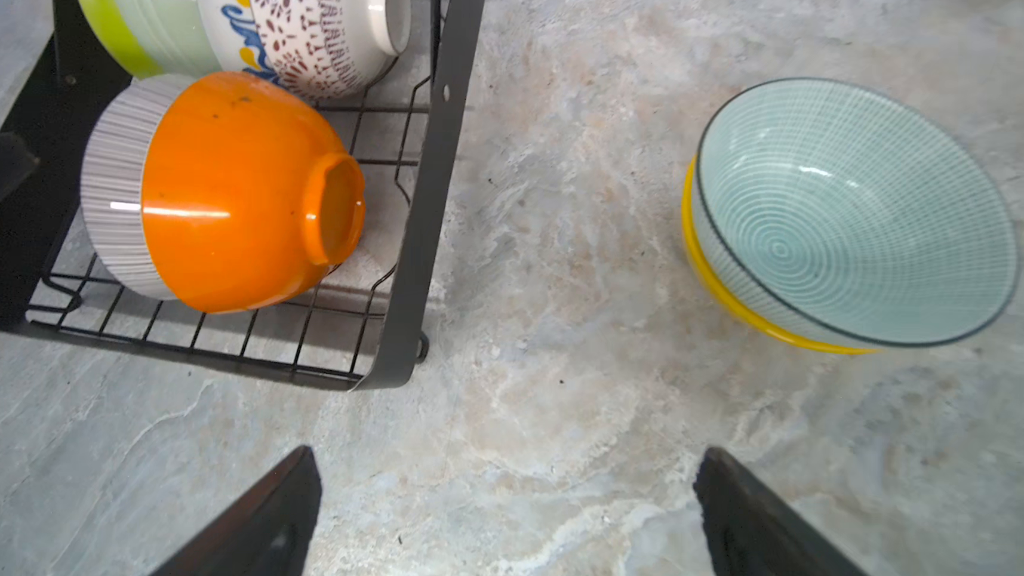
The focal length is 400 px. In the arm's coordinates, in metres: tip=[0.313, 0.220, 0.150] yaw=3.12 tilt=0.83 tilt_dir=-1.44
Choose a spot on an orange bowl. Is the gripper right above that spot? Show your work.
Orange bowl: pixel (245, 193)
Spot straight below the gripper: (554, 431)
Error right in the picture ≈ -0.129 m
Error up in the picture ≈ 0.094 m
Picture right, in the arm's axes = (cos(yaw), sin(yaw)) = (cos(3.12), sin(3.12)) = (-1.000, 0.022)
Picture up, in the arm's axes = (-sin(yaw), cos(yaw)) = (-0.022, -1.000)
Move = error right × picture right + error up × picture up = -0.129 × (-1.000, 0.022) + 0.094 × (-0.022, -1.000) = (0.127, -0.097) m
Goal = tip + move = (0.313, 0.220) + (0.127, -0.097) = (0.440, 0.123) m
Distance to move = √(0.127² + (-0.097)²) = 0.160 m
Lined up (within 0.02 m)? 0.160 ≥ 0.02, so no
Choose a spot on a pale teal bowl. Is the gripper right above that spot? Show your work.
Pale teal bowl: pixel (851, 212)
Spot straight below the gripper: (554, 431)
Error right in the picture ≈ 0.148 m
Error up in the picture ≈ 0.095 m
Picture right, in the arm's axes = (cos(yaw), sin(yaw)) = (cos(3.12), sin(3.12)) = (-1.000, 0.022)
Picture up, in the arm's axes = (-sin(yaw), cos(yaw)) = (-0.022, -1.000)
Move = error right × picture right + error up × picture up = 0.148 × (-1.000, 0.022) + 0.095 × (-0.022, -1.000) = (-0.150, -0.092) m
Goal = tip + move = (0.313, 0.220) + (-0.150, -0.092) = (0.163, 0.128) m
Distance to move = √((-0.150)² + (-0.092)²) = 0.176 m
Lined up (within 0.02 m)? 0.176 ≥ 0.02, so no
